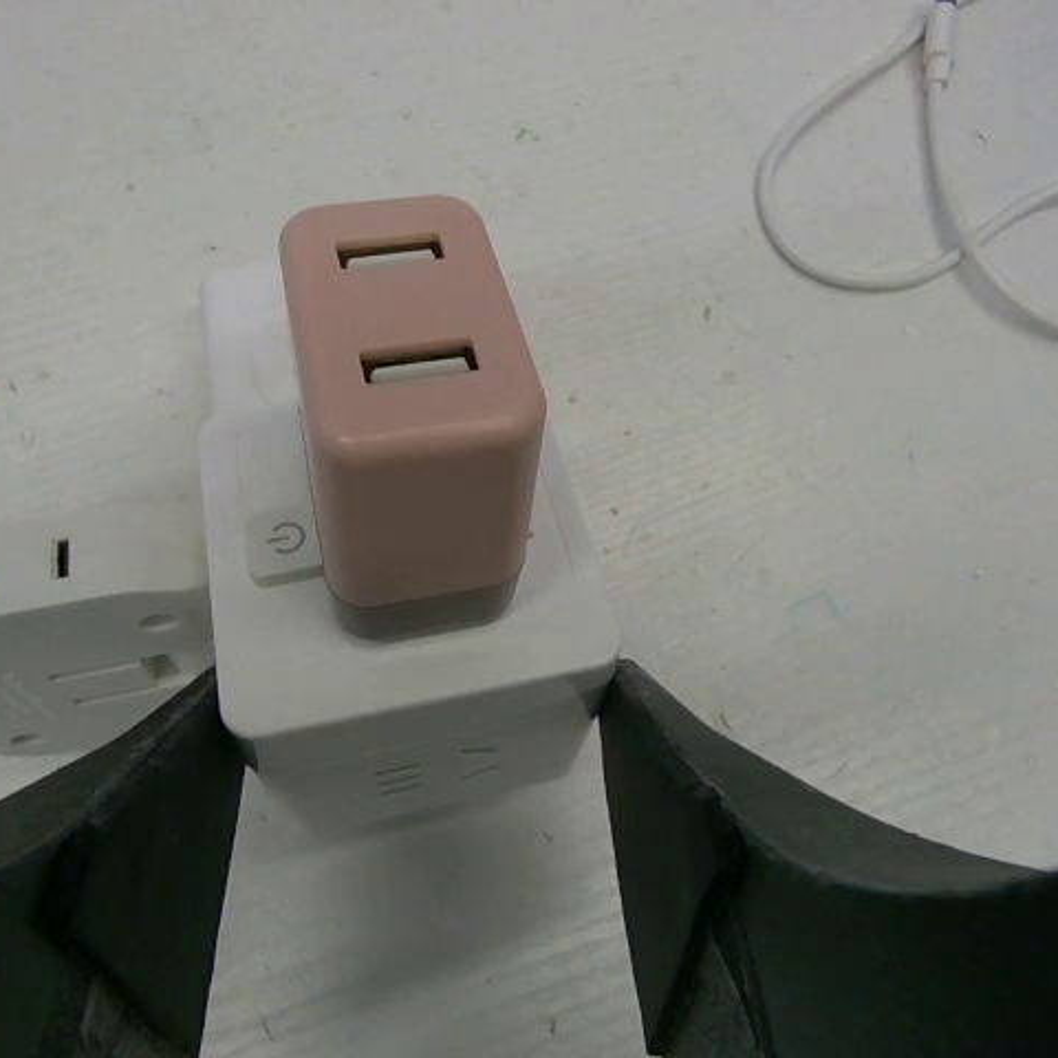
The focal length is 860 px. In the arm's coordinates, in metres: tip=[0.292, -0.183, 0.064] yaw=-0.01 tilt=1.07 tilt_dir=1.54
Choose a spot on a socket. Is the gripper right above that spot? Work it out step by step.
Socket: at (411, 662)
Spot straight below the gripper: (431, 678)
Error right in the picture ≈ -0.003 m
Error up in the picture ≈ 0.001 m
Picture right, in the arm's axes = (cos(yaw), sin(yaw)) = (cos(-0.01), sin(-0.01)) = (1.000, -0.010)
Picture up, in the arm's axes = (-sin(yaw), cos(yaw)) = (0.010, 1.000)
Move = error right × picture right + error up × picture up = -0.003 × (1.000, -0.010) + 0.001 × (0.010, 1.000) = (-0.003, 0.001) m
New position = tip + move = (0.292, -0.183) + (-0.003, 0.001) = (0.289, -0.182) m
Length of the move = √((-0.003)² + 0.001²) = 0.003 m
Lined up (within 0.02 m)? 0.003 < 0.02, so yes
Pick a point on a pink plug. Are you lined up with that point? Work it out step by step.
Pink plug: at (411, 408)
Spot straight below the gripper: (431, 678)
Error right in the picture ≈ -0.003 m
Error up in the picture ≈ 0.024 m
Picture right, in the arm's axes = (cos(yaw), sin(yaw)) = (cos(-0.01), sin(-0.01)) = (1.000, -0.010)
Picture up, in the arm's axes = (-sin(yaw), cos(yaw)) = (0.010, 1.000)
Move = error right × picture right + error up × picture up = -0.003 × (1.000, -0.010) + 0.024 × (0.010, 1.000) = (-0.003, 0.024) m
New position = tip + move = (0.292, -0.183) + (-0.003, 0.024) = (0.289, -0.159) m
Length of the move = √((-0.003)² + 0.024²) = 0.024 m
Lined up (within 0.02 m)? 0.024 ≥ 0.02, so no
